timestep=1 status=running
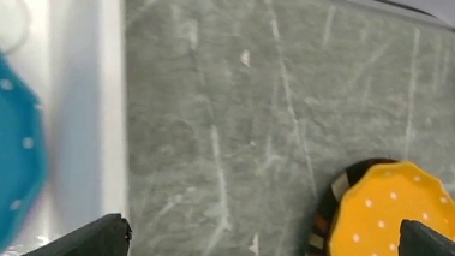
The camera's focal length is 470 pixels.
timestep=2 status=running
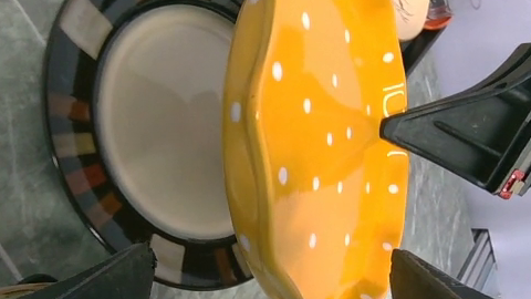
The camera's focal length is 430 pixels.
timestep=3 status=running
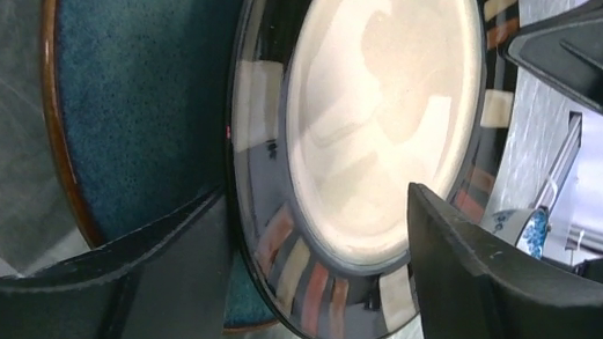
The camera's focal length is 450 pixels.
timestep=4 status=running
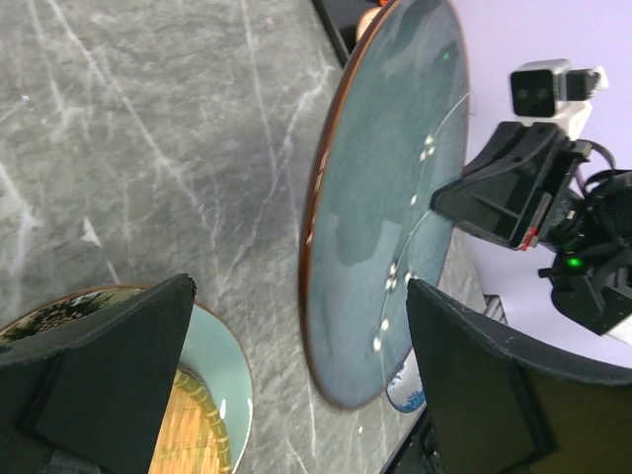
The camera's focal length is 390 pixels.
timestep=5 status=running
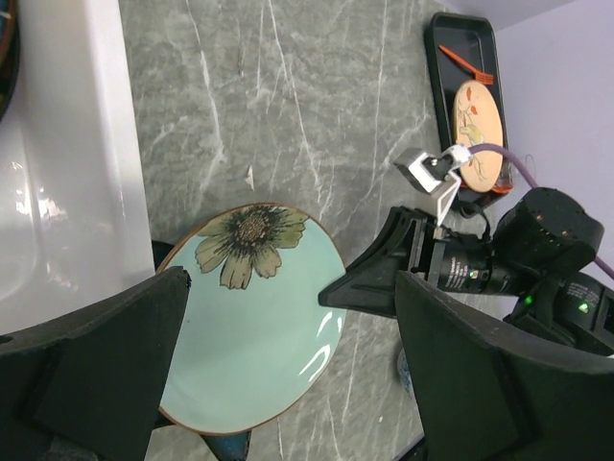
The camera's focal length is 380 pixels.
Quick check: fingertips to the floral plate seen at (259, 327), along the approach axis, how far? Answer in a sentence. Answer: The floral plate seen at (259, 327) lies ahead of the gripper tips, along the gripper axis, by 0.067 meters.
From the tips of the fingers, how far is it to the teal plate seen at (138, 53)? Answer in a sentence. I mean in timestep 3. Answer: The teal plate seen at (138, 53) lies roughly 0.071 meters from the fingertips.
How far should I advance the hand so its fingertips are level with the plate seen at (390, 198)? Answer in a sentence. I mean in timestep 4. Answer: Counting only the direction the gripper points, the plate seen at (390, 198) is ahead of the jaw tips by 0.075 meters.
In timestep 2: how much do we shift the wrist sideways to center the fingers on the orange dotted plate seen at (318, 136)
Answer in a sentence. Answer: In the left-right direction, the orange dotted plate seen at (318, 136) is displaced from the claw by 0.019 meters to the right.
